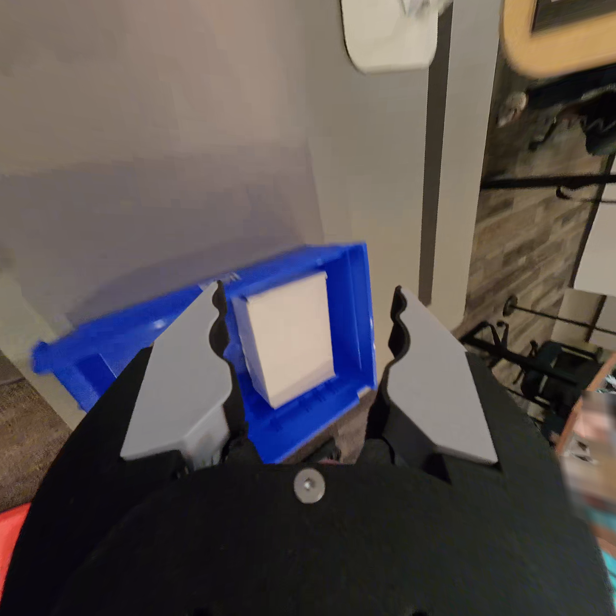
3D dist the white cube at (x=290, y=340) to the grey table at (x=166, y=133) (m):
0.240
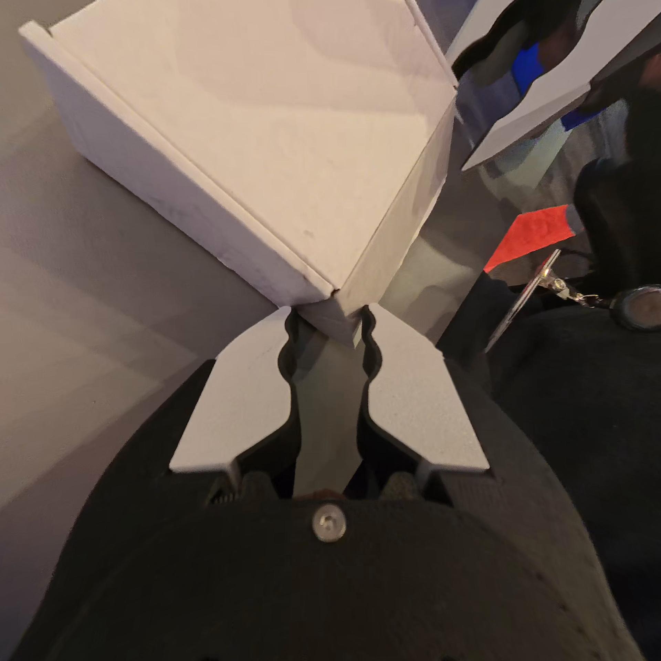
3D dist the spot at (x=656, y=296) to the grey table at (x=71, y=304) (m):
0.327
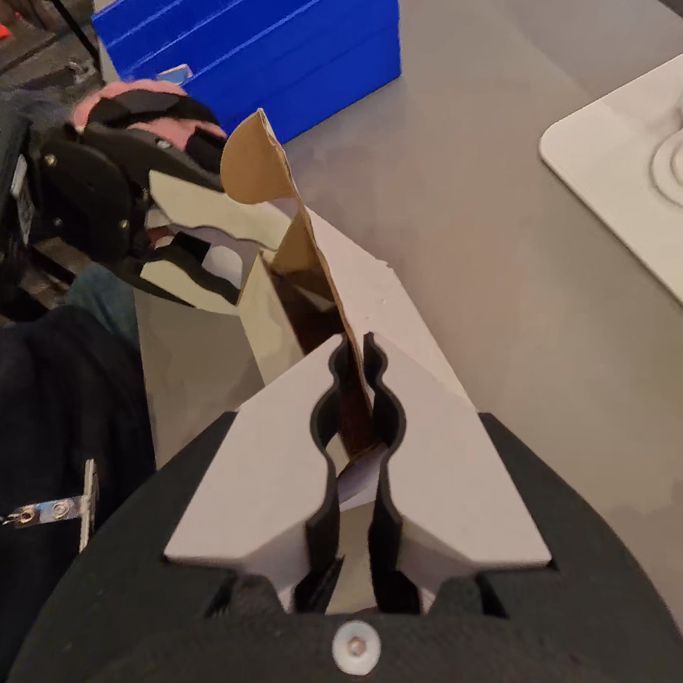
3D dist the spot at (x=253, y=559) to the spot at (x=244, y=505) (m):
0.011
